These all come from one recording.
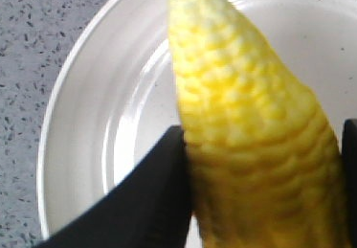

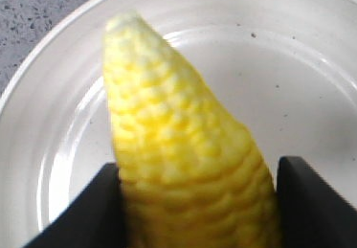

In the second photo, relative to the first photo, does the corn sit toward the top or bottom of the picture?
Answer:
bottom
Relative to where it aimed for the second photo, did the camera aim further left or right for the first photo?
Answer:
left
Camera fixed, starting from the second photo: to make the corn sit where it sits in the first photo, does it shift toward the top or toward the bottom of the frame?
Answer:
toward the top
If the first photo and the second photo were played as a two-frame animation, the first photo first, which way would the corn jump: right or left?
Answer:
left
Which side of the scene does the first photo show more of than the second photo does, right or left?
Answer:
left
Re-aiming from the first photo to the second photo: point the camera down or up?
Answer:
up
